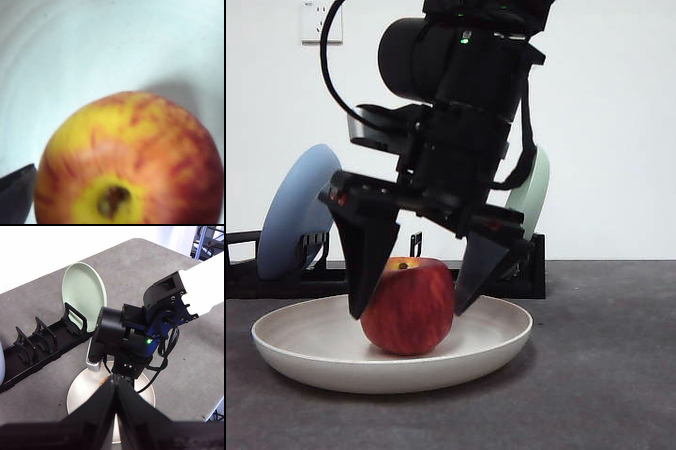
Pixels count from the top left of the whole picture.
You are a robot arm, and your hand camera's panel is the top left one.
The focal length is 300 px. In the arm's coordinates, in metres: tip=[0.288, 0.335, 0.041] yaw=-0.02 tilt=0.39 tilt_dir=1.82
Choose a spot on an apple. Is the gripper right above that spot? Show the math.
Apple: pixel (129, 211)
Spot straight below the gripper: (147, 172)
Error right in the picture ≈ -0.001 m
Error up in the picture ≈ -0.005 m
Picture right, in the arm's axes = (cos(yaw), sin(yaw)) = (cos(-0.02), sin(-0.02)) = (1.000, -0.020)
Picture up, in the arm's axes = (-sin(yaw), cos(yaw)) = (0.020, 1.000)
Move = error right · picture right + error up · picture up = -0.001 · (1.000, -0.020) + (-0.005) · (0.020, 1.000) = (-0.001, -0.005) m
New position = tip + move = (0.288, 0.335) + (-0.001, -0.005) = (0.287, 0.330) m
Length of the move = √((-0.001)² + (-0.005)²) = 0.005 m
Lined up (within 0.02 m)? 0.005 < 0.02, so yes
